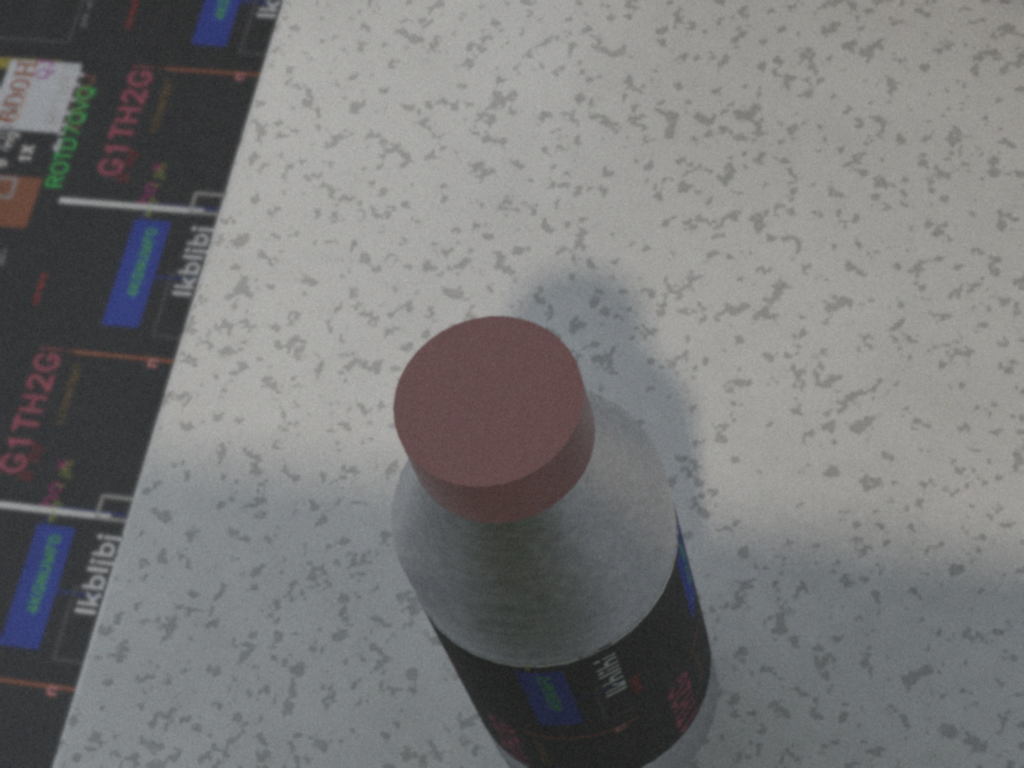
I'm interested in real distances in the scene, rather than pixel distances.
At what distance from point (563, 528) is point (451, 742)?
112mm

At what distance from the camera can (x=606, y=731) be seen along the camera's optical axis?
42.0cm

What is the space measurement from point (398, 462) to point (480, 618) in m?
0.123

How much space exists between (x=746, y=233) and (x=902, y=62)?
56mm

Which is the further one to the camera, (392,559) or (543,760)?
(392,559)

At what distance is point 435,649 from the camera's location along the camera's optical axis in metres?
0.476

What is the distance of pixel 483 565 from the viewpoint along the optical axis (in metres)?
0.370

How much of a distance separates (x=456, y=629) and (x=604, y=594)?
0.027m

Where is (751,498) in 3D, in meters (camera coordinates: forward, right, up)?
(0.480, 0.050, -0.024)

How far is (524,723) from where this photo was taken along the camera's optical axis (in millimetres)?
417

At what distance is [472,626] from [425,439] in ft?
0.134

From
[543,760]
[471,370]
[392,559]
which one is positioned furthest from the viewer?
[392,559]

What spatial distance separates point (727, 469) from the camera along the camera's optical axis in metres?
0.484

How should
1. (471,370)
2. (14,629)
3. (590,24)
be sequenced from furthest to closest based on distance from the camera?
(14,629)
(590,24)
(471,370)

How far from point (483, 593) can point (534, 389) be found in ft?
0.127

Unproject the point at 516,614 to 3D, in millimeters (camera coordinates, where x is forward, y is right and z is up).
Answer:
(376, 1, -38)

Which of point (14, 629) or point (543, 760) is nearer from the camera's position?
point (543, 760)

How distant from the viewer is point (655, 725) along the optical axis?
16.84 inches

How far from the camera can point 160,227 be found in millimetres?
1479

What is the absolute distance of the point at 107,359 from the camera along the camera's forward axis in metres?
1.437

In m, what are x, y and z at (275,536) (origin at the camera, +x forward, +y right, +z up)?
(0.495, -0.051, -0.033)

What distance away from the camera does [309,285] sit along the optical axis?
52.4cm
